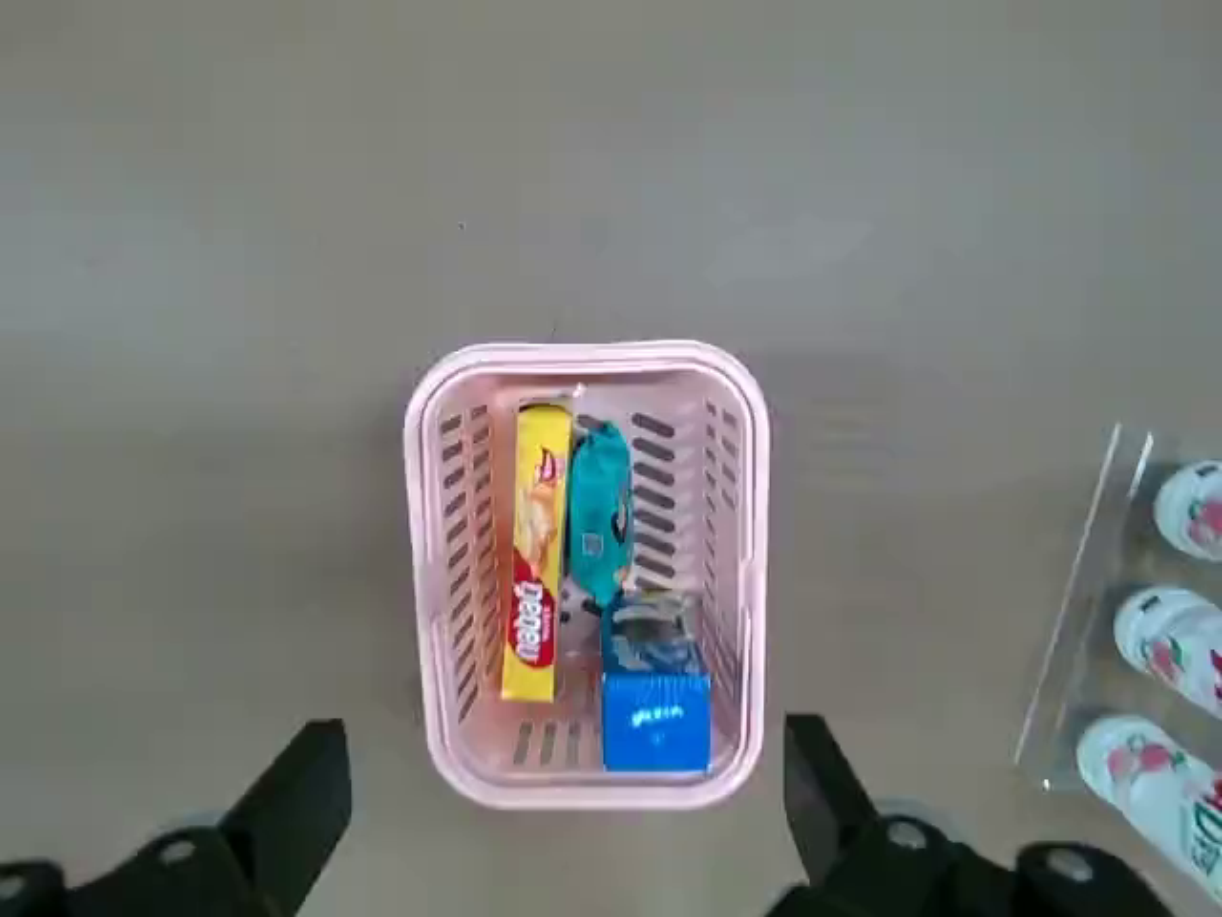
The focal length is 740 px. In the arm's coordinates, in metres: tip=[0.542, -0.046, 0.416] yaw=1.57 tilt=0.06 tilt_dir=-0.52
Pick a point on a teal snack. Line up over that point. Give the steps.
Teal snack: pixel (600, 472)
Where the gripper would land: (617, 453)
Error right in the image ~ -0.011 m
Error up in the image ~ -0.011 m
Image right, in the arm's axes = (cos(yaw), sin(yaw)) = (cos(1.57), sin(1.57)) = (0.001, 1.000)
Image up, in the arm's axes = (-sin(yaw), cos(yaw)) = (-1.000, 0.001)
Move = error right * image right + error up * image up = -0.011 * (0.001, 1.000) + (-0.011) * (-1.000, 0.001) = (0.011, -0.011) m
Target = tip + move = (0.542, -0.046) + (0.011, -0.011) = (0.553, -0.057) m
Distance to move = sqrt(0.011**2 + (-0.011)**2) = 0.016 m
Lined up to begin with (within 0.02 m)? 0.016 < 0.02, so yes
